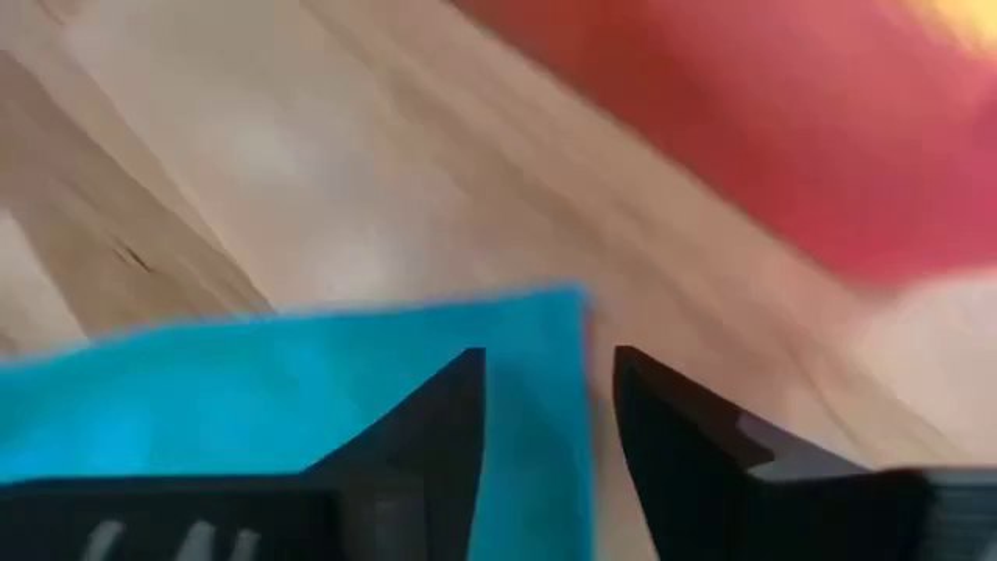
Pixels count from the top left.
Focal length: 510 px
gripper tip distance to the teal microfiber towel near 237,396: 0.08m
